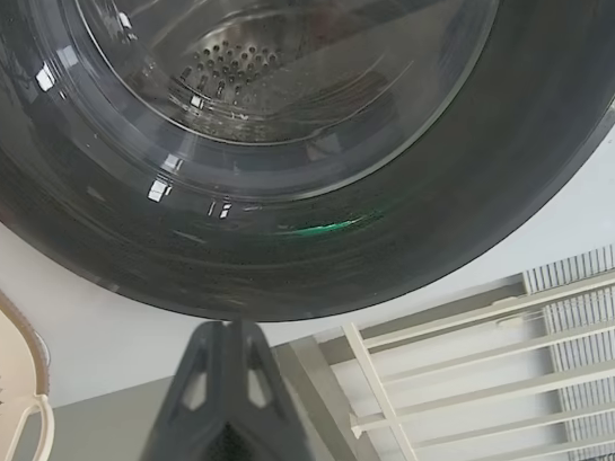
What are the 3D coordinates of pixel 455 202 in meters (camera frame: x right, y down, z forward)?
(0.105, -0.020, 0.416)

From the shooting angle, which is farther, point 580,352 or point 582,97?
point 580,352

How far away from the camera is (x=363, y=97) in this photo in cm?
42.4

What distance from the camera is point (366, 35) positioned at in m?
0.407

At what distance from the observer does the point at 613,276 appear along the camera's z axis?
155.9 cm

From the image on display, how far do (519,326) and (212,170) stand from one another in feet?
4.589

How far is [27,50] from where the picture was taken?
1.204ft

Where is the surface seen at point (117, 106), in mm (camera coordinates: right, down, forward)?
(-151, -99, 426)

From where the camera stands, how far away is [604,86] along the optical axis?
0.364m

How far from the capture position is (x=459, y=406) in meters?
1.808

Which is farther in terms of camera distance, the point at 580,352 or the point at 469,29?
the point at 580,352

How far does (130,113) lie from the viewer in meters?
0.432

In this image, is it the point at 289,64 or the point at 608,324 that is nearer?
the point at 289,64

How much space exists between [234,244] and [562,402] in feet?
5.491

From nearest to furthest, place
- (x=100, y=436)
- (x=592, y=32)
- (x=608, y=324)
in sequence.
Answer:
(x=592, y=32) < (x=100, y=436) < (x=608, y=324)

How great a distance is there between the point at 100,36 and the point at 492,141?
29.7 cm

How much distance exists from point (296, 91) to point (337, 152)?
58 mm

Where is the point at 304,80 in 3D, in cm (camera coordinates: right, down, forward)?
(-0.3, -11.5, 42.9)

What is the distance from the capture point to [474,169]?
1.320ft

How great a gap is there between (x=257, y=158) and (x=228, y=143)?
2.7 centimetres

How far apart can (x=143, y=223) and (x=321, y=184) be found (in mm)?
143

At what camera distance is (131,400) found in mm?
876

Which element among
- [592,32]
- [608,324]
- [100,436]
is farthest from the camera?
[608,324]
